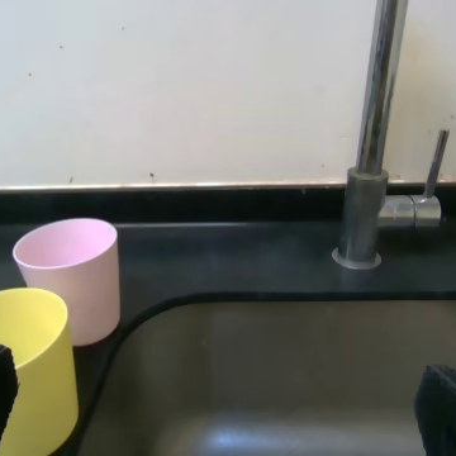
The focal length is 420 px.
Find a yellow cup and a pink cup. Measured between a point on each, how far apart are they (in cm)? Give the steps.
Yellow cup: at (17, 317), depth: about 26.7 cm
Pink cup: at (63, 253), depth: about 33.9 cm
Offset across the image: about 3.7 cm
Depth offset = 33.9 - 26.7 = 7.2 cm
Distance = sqrt(offset across the image^2 + depth offset^2) = sqrt(3.7^2 + 7.2^2) = 8.1 cm
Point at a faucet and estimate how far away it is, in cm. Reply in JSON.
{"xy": [374, 209], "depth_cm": 37.1}
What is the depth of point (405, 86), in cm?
44.1
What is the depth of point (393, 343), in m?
0.355
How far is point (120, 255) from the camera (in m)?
0.440
